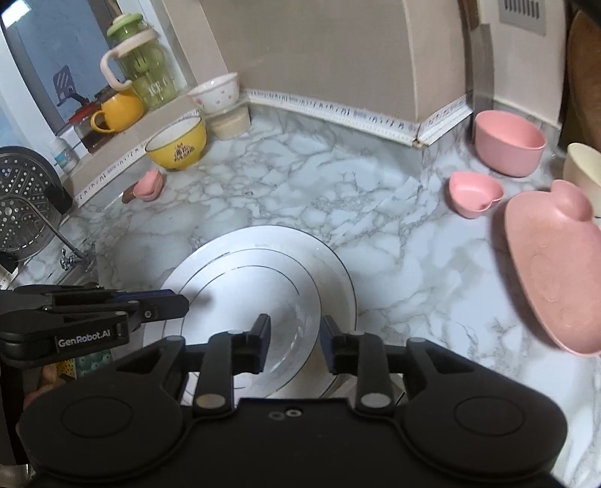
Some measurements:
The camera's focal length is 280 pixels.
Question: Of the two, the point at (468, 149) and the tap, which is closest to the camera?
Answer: point at (468, 149)

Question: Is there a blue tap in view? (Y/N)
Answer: N.

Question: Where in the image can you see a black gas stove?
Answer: Not found.

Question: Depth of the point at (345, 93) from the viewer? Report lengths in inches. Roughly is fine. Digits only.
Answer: 13

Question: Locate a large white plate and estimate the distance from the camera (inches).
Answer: (240, 285), 11 in

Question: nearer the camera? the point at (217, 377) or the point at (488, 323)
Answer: point at (217, 377)

